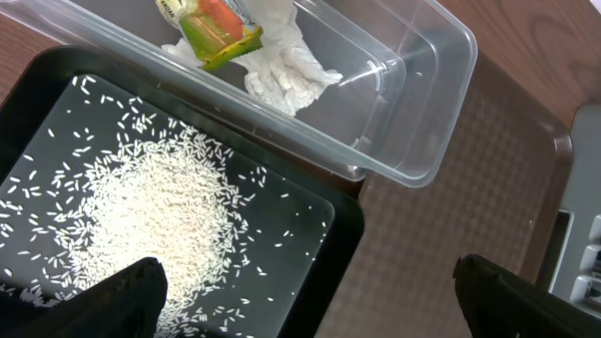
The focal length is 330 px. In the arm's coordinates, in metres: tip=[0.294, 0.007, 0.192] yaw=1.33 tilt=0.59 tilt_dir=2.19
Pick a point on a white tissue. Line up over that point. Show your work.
White tissue: at (288, 80)
Where the gripper would land: (212, 193)
Gap right in the picture ~ 0.057 m
Gap up in the picture ~ 0.094 m
Picture right, in the arm's axes = (cos(yaw), sin(yaw)) = (cos(1.33), sin(1.33)) = (0.238, 0.971)
Picture up, in the arm's axes = (-sin(yaw), cos(yaw)) = (-0.971, 0.238)
Move = gap right * picture right + gap up * picture up = 0.057 * (0.238, 0.971) + 0.094 * (-0.971, 0.238) = (-0.078, 0.078) m
Target = tip + move = (0.294, 0.007) + (-0.078, 0.078) = (0.216, 0.085) m
Distance to move = sqrt((-0.078)**2 + 0.078**2) = 0.110 m
Lined up already (within 0.02 m)? 0.110 >= 0.02, so no
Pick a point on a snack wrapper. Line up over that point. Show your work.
Snack wrapper: at (201, 7)
Where the gripper would land: (212, 193)
Gap right in the picture ~ -0.015 m
Gap up in the picture ~ 0.135 m
Picture right, in the arm's axes = (cos(yaw), sin(yaw)) = (cos(1.33), sin(1.33)) = (0.238, 0.971)
Picture up, in the arm's axes = (-sin(yaw), cos(yaw)) = (-0.971, 0.238)
Move = gap right * picture right + gap up * picture up = -0.015 * (0.238, 0.971) + 0.135 * (-0.971, 0.238) = (-0.135, 0.018) m
Target = tip + move = (0.294, 0.007) + (-0.135, 0.018) = (0.159, 0.025) m
Distance to move = sqrt((-0.135)**2 + 0.018**2) = 0.136 m
Lined up already (within 0.02 m)? 0.136 >= 0.02, so no
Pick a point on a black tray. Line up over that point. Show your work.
Black tray: at (63, 62)
Where the gripper would land: (212, 193)
Gap right in the picture ~ -0.106 m
Gap up in the picture ~ 0.099 m
Picture right, in the arm's axes = (cos(yaw), sin(yaw)) = (cos(1.33), sin(1.33)) = (0.238, 0.971)
Picture up, in the arm's axes = (-sin(yaw), cos(yaw)) = (-0.971, 0.238)
Move = gap right * picture right + gap up * picture up = -0.106 * (0.238, 0.971) + 0.099 * (-0.971, 0.238) = (-0.121, -0.079) m
Target = tip + move = (0.294, 0.007) + (-0.121, -0.079) = (0.173, -0.072) m
Distance to move = sqrt((-0.121)**2 + (-0.079)**2) = 0.145 m
Lined up already (within 0.02 m)? 0.145 >= 0.02, so no
